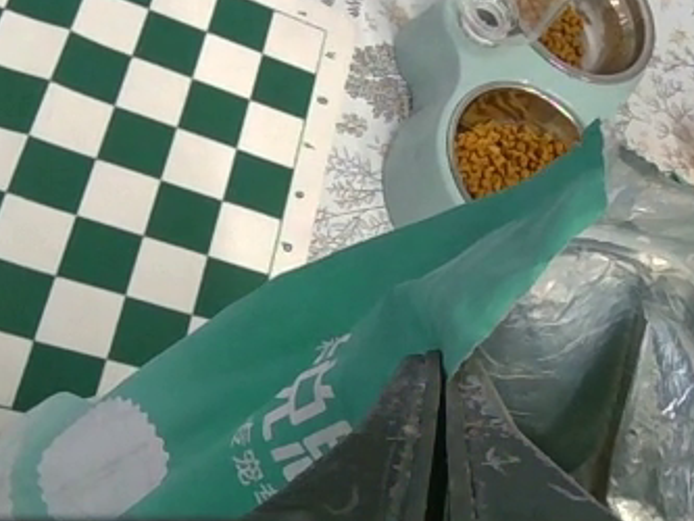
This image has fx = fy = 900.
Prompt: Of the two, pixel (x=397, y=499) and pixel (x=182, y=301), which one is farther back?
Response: Pixel (x=182, y=301).

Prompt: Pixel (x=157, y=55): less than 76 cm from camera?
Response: Yes.

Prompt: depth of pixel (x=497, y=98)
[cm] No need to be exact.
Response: About 59 cm.

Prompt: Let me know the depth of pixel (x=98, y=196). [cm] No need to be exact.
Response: About 52 cm.

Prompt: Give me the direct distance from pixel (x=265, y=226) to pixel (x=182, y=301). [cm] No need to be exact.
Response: About 7 cm.

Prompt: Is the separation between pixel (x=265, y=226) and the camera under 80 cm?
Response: Yes.

